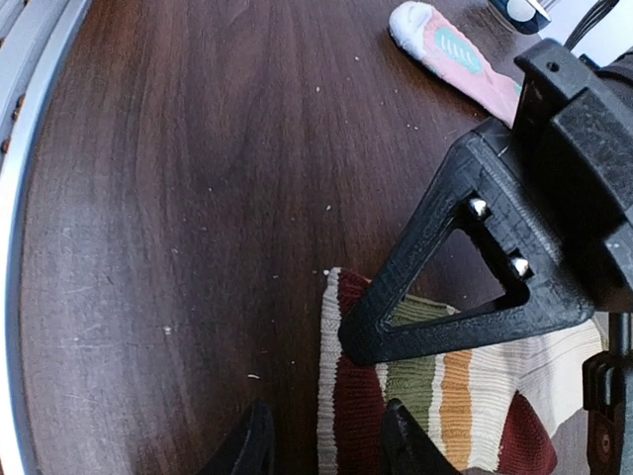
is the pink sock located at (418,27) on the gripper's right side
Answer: yes
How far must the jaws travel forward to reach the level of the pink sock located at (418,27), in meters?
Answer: 0.197 meters
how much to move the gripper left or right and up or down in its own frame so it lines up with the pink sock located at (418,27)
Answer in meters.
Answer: 0.072 meters right, then 0.146 meters up
